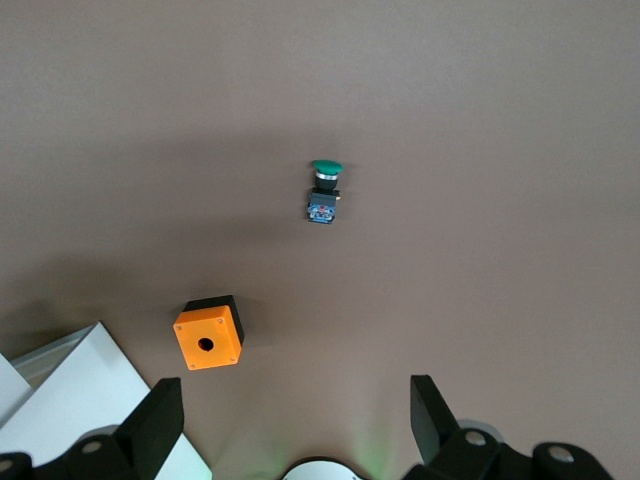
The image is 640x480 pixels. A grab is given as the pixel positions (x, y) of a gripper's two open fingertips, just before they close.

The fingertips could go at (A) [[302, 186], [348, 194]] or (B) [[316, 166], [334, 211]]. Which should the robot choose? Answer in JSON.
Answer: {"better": "A", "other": "too_narrow"}

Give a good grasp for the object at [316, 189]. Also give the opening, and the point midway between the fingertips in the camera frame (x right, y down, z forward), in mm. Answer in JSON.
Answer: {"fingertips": [[303, 187], [346, 193]], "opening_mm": 58, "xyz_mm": [4, -68, 519]}

